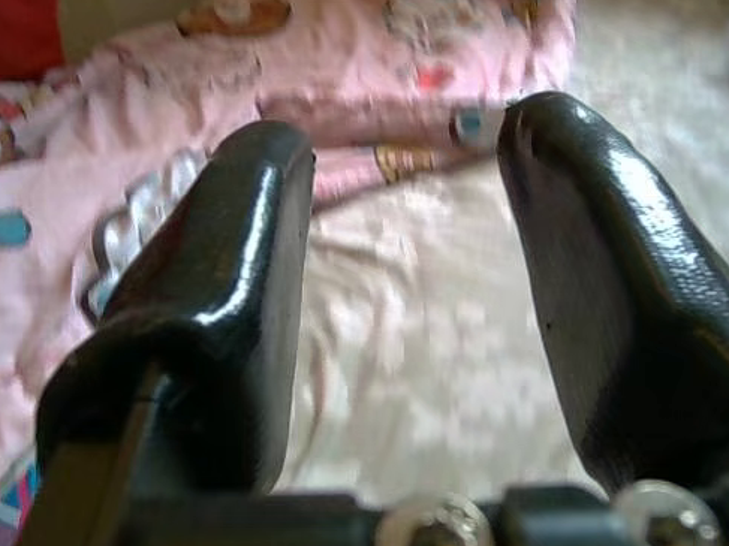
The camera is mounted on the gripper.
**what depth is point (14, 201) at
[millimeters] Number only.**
559

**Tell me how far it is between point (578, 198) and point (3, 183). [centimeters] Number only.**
62.0

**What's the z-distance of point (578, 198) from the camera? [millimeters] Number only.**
67

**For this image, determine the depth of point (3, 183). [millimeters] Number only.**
567

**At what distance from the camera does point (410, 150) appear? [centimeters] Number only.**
73.7

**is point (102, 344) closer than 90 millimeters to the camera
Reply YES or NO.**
YES

